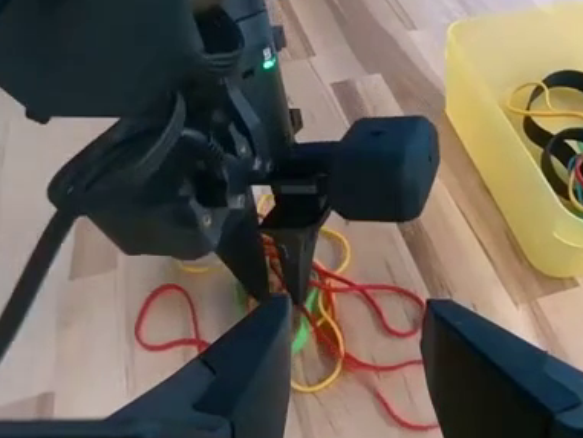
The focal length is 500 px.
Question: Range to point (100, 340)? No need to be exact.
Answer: The camera is separated from point (100, 340) by 29 centimeters.

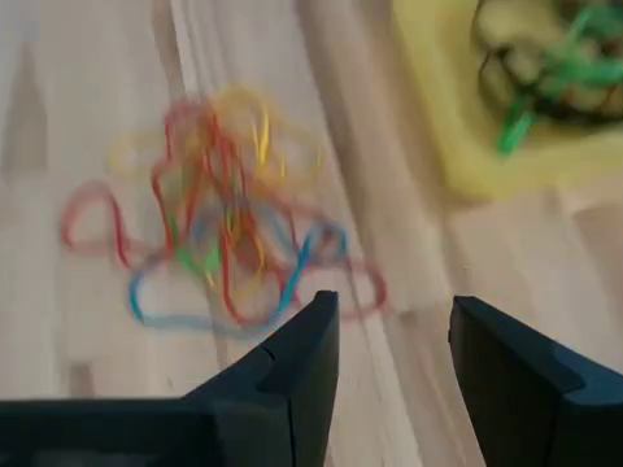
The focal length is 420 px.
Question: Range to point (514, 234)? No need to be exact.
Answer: The camera is separated from point (514, 234) by 24 centimeters.

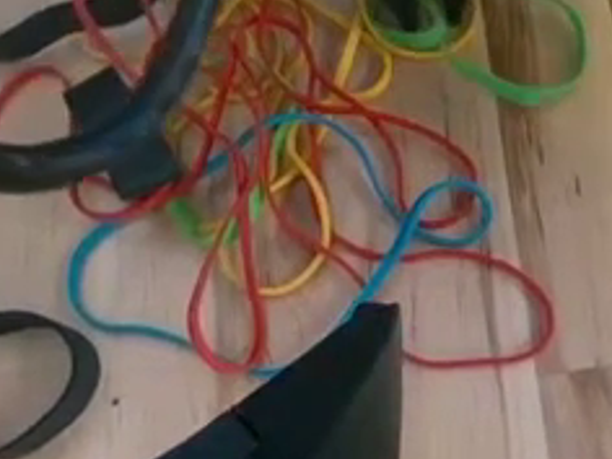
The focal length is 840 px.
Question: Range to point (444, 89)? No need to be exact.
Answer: The camera is separated from point (444, 89) by 27 centimeters.

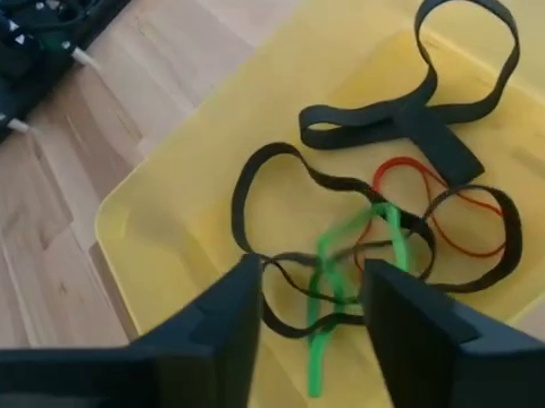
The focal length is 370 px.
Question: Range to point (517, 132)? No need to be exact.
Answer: The camera is separated from point (517, 132) by 20 centimeters.

